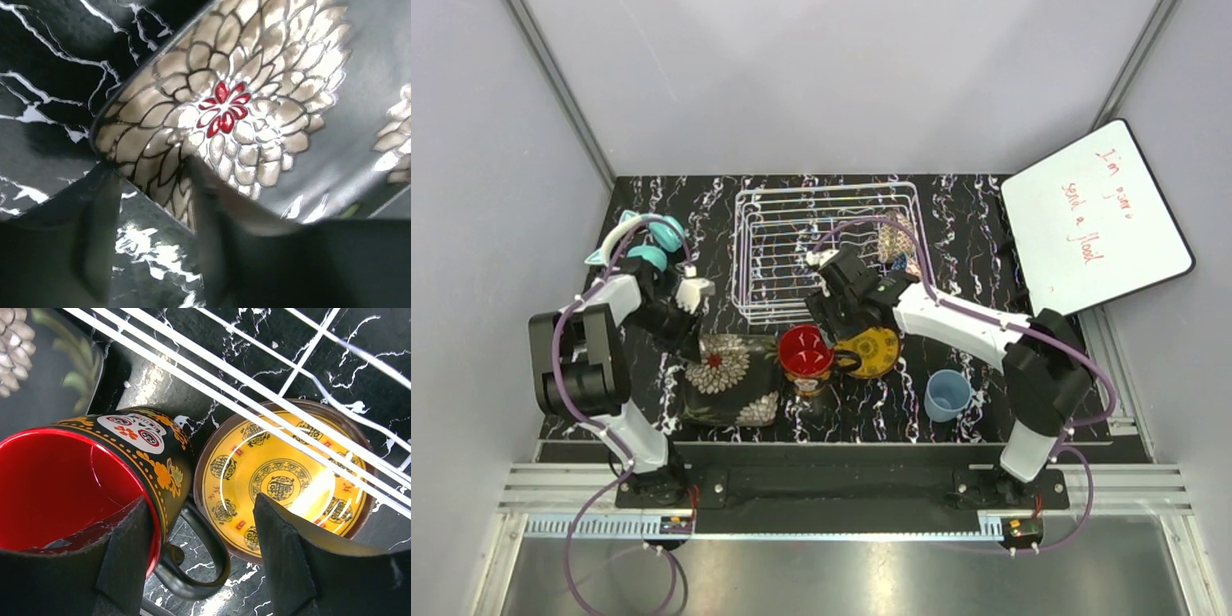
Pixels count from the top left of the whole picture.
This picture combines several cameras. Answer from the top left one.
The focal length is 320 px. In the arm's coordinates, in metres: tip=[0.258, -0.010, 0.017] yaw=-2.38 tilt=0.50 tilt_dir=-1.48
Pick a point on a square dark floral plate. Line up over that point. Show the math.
Square dark floral plate: at (257, 87)
Spot straight below the gripper: (157, 163)
Gap right in the image ≈ 0.046 m
Gap up in the image ≈ 0.035 m
Image right, in the arm's axes = (cos(yaw), sin(yaw)) = (cos(-2.38), sin(-2.38)) = (-0.724, -0.690)
Image up, in the arm's axes = (-sin(yaw), cos(yaw)) = (0.690, -0.724)
Move = gap right * image right + gap up * image up = 0.046 * (-0.724, -0.690) + 0.035 * (0.690, -0.724) = (-0.009, -0.057) m
New position = tip + move = (0.258, -0.010) + (-0.009, -0.057) = (0.249, -0.067) m
Length of the move = sqrt((-0.009)^2 + (-0.057)^2) = 0.058 m
Lined up before moving (within 0.02 m)? 0.058 >= 0.02, so no
